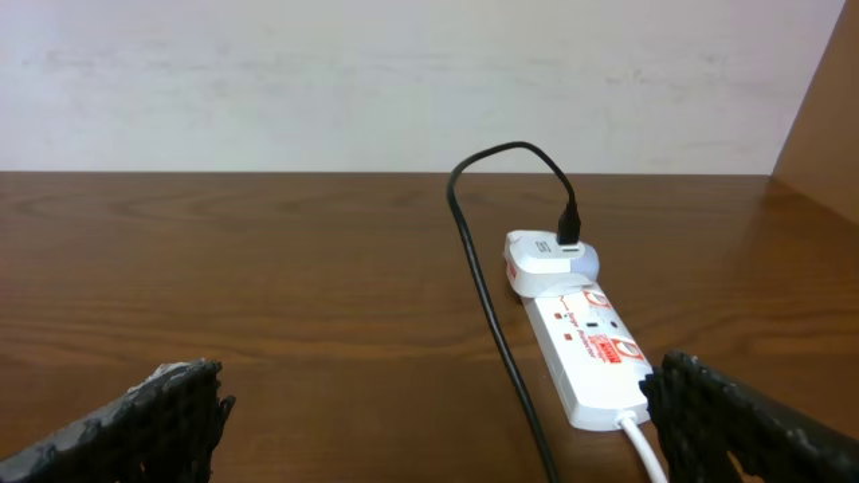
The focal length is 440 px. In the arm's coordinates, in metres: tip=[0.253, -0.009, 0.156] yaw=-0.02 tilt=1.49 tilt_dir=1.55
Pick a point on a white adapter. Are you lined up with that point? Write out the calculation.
White adapter: pixel (549, 256)
Where the gripper would land if lowered straight down: below the image
Gap right in the image ~ 0.097 m
Gap up in the image ~ 0.225 m
Image right, in the arm's axes = (cos(yaw), sin(yaw)) = (cos(-0.02), sin(-0.02)) = (1.000, -0.020)
Image up, in the arm's axes = (-sin(yaw), cos(yaw)) = (0.020, 1.000)
Move = gap right * image right + gap up * image up = 0.097 * (1.000, -0.020) + 0.225 * (0.020, 1.000) = (0.102, 0.223) m
Target = tip + move = (0.253, -0.009) + (0.102, 0.223) = (0.355, 0.214) m
Length of the move = sqrt(0.102**2 + 0.223**2) = 0.245 m
Lined up (within 0.02 m)? 0.245 >= 0.02, so no
